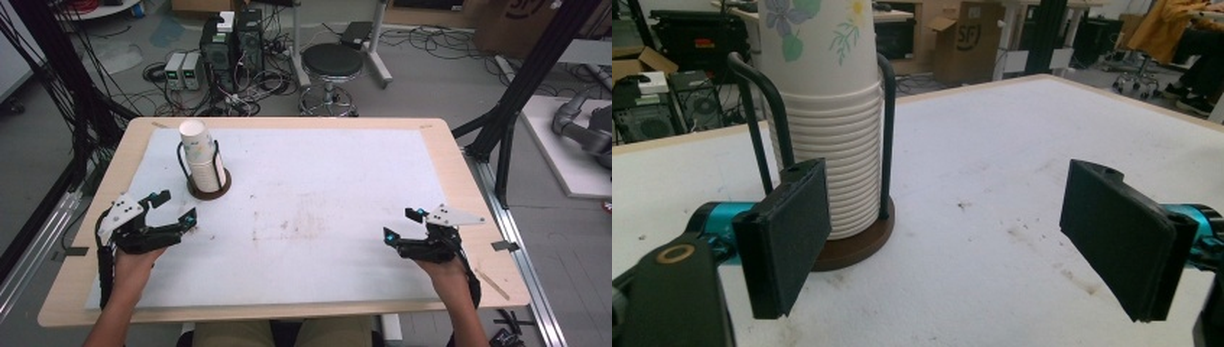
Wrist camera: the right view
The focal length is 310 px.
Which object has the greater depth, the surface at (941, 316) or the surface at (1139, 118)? Of the two, the surface at (941, 316) and the surface at (1139, 118), the farther is the surface at (1139, 118).
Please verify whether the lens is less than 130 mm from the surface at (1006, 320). No.
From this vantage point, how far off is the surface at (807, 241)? In camera coordinates, the surface at (807, 241) has a depth of 83 mm.
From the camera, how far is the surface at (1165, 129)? The distance between the lens and the surface at (1165, 129) is 485 mm.
